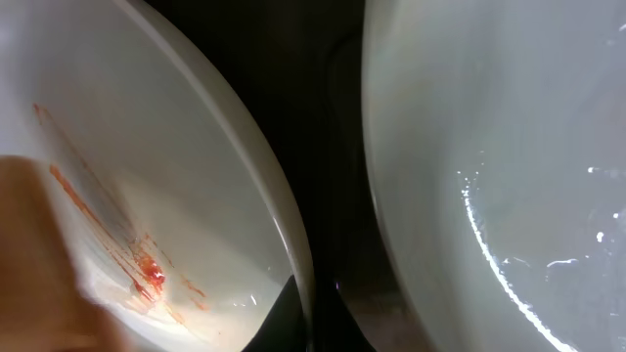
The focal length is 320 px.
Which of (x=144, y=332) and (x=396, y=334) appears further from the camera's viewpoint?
(x=144, y=332)

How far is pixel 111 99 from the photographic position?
0.333ft

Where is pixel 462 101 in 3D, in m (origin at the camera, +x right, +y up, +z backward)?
(0.033, 0.016, -0.069)

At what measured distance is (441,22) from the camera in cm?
6.5

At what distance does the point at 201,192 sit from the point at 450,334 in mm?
86

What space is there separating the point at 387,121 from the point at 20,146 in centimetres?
14.9

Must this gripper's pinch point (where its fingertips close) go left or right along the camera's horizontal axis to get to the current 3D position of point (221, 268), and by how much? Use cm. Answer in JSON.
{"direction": "left", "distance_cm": 3.1}

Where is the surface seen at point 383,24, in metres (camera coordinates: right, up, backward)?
(0.016, 0.033, -0.069)

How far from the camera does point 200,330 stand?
13.0 centimetres

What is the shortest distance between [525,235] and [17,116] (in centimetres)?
17.4

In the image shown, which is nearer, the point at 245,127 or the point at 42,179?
the point at 245,127

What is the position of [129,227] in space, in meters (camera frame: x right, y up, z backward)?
(-0.072, -0.021, -0.126)

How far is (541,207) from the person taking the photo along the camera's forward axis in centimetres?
6.6

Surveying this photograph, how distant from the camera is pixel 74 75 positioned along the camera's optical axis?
0.103 meters

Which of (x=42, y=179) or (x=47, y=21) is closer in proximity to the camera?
(x=47, y=21)

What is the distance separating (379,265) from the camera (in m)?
0.090

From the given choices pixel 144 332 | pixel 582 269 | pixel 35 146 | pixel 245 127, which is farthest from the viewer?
pixel 144 332

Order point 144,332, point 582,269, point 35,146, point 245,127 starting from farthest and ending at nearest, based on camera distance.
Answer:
point 144,332 → point 35,146 → point 245,127 → point 582,269

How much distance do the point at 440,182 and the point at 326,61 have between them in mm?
40

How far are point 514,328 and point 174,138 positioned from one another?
0.354 feet

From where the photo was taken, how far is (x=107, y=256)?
0.141m

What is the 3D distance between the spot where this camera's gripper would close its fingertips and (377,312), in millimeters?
22

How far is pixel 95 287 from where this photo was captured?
15.6cm

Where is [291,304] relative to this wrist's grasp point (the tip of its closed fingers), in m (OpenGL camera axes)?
(-0.004, 0.005, 0.022)

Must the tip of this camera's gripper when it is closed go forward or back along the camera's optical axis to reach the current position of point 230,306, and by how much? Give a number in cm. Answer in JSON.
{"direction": "forward", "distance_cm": 2.3}

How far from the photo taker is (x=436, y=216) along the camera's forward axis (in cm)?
7.8

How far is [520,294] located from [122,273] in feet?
0.492
